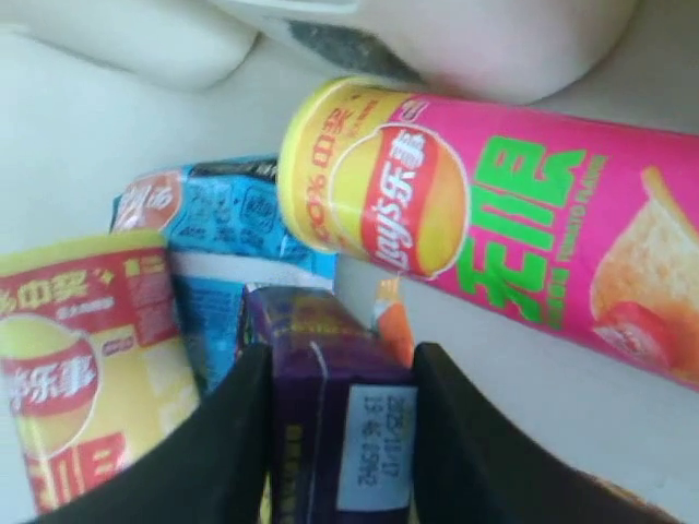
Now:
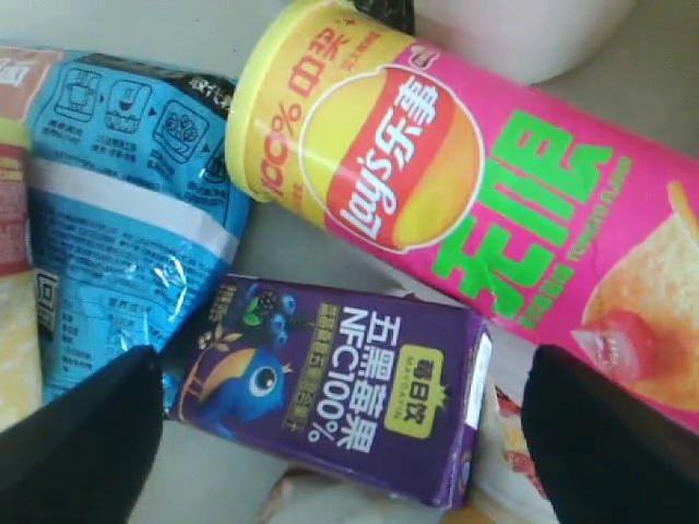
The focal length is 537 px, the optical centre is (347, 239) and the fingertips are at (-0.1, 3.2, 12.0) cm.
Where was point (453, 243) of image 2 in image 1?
[465, 264]
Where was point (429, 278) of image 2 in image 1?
[465, 296]
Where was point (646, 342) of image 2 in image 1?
[658, 329]
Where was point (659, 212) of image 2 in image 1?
[634, 201]
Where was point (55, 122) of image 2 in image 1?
[188, 227]
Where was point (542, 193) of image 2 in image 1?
[523, 206]
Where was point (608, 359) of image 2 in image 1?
[637, 350]
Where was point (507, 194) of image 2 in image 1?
[494, 213]
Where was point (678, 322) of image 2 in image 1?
[677, 304]
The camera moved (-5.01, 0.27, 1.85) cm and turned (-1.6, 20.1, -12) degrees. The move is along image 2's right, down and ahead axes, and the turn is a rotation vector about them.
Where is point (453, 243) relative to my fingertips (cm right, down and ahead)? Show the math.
Same point in image 1: (465, 264)
Lens distortion: small
Corrected for the turn = (465, 264) rotated by (1.6, -20.1, 12) degrees = (270, 253)
Shift in x = 270 - 453 = -183 px
Pixels from centre = 270 - 347 = -77 px
Depth = (focal length * move right - pixels from centre * move ahead) / shift = (537 * (-5.01) - (-77) * 1.85) / (-183) = (-2690.37 - (-142.45)) / (-183) = -2547.92 / (-183) = 13.9 cm
Right of the camera = (x - centre x) * depth / focal length = (453 - 347) * 13.9 / 537 = 2.7 cm
Down from the camera = (y - centre y) * depth / focal length = (243 - 239) * 13.9 / 537 = 0.1 cm
Offset = (right, down, depth) - fingertips = (2.7, 0.1, 13.9) - (-0.1, 3.2, 12.0) = (2.8, -3.1, 1.9) cm
Between the fingers? no
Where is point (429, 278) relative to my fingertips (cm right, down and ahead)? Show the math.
Same point in image 1: (465, 296)
Lens distortion: small
Corrected for the turn = (465, 296) rotated by (1.6, -20.1, 12) degrees = (263, 284)
Shift in x = 263 - 429 = -166 px
Pixels from centre = 263 - 347 = -84 px
Depth = (focal length * move right - pixels from centre * move ahead) / shift = (537 * (-5.01) - (-84) * 1.85) / (-166) = (-2690.37 - (-155.4)) / (-166) = -2534.97 / (-166) = 15.3 cm
Right of the camera = (x - centre x) * depth / focal length = (429 - 347) * 15.3 / 537 = 2.3 cm
Down from the camera = (y - centre y) * depth / focal length = (278 - 239) * 15.3 / 537 = 1.1 cm
Offset = (right, down, depth) - fingertips = (2.3, 1.1, 15.3) - (-0.1, 3.2, 12.0) = (2.4, -2.1, 3.3) cm
Between the fingers? no
